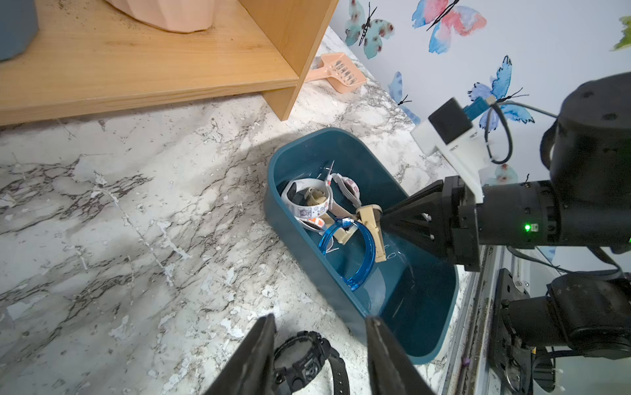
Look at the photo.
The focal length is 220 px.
Input: State the up/down offset of the black watch from the gripper's pointing line in the gripper's own frame. In mm, please. Answer in JSON. Use signs: + is down.
Output: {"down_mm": 92}
Input: Camera view: the black watch left or right of the gripper? Answer in JSON.
Output: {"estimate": "left"}
